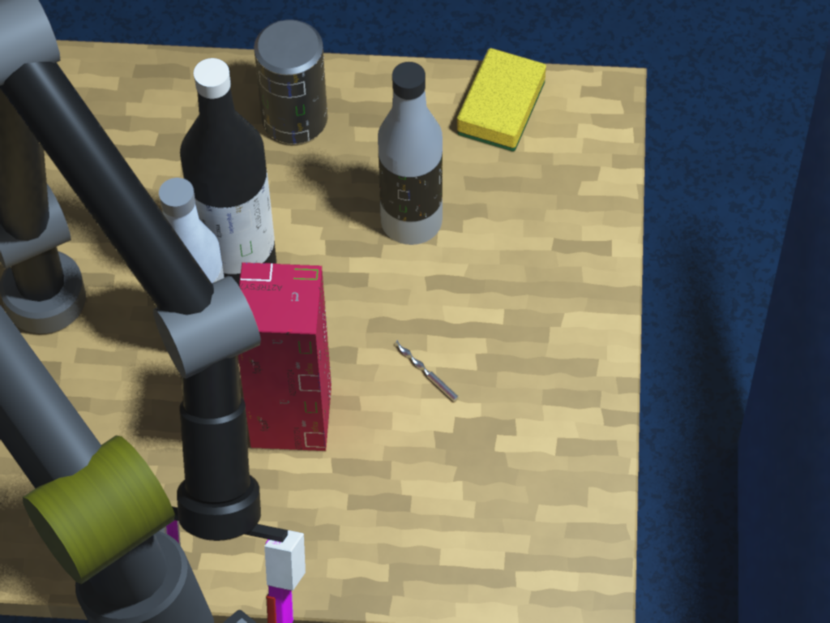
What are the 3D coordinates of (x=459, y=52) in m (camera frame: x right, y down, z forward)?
(0.065, -0.375, 3.413)

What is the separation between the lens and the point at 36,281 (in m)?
2.184

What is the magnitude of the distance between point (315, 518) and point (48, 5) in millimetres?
1545

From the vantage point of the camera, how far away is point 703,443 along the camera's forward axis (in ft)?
10.087

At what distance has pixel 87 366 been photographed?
7.273ft

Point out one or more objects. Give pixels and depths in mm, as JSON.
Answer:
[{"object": "bottle", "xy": [228, 174], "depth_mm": 2091}, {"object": "can", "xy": [291, 81], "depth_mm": 2256}]

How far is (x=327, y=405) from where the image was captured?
85.18 inches

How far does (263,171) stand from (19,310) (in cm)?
27.9

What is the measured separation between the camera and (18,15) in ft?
5.678

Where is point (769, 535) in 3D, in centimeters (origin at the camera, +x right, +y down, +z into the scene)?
(39.8, 25.1, 264.6)

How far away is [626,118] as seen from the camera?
236.1 centimetres

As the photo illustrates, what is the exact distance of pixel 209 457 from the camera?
1868 mm

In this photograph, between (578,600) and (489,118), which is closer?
(578,600)

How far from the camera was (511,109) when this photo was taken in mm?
2332

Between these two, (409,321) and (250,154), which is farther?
(409,321)

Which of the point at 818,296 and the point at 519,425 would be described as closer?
the point at 519,425

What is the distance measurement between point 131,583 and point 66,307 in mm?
788

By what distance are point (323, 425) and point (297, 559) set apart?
0.229 meters
